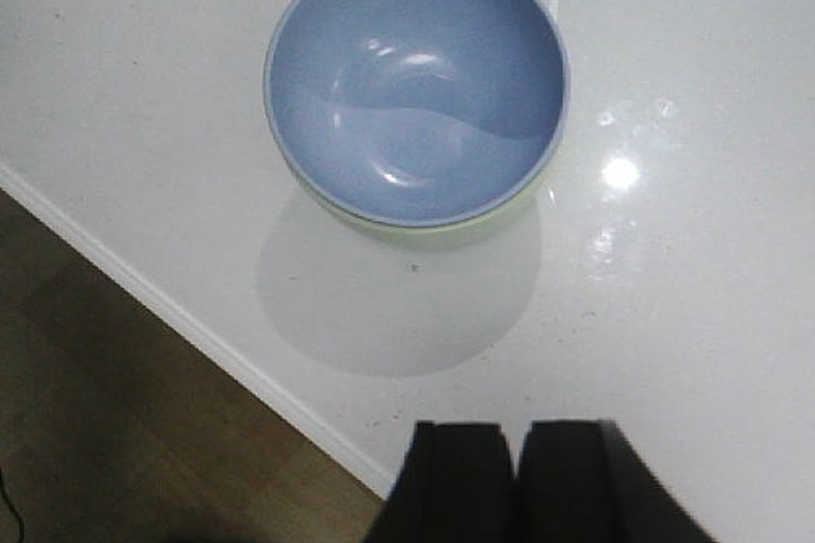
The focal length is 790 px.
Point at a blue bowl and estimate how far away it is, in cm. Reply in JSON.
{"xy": [418, 67], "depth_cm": 41.7}
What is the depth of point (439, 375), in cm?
37.7
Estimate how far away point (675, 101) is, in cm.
44.3
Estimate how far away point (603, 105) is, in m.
0.443
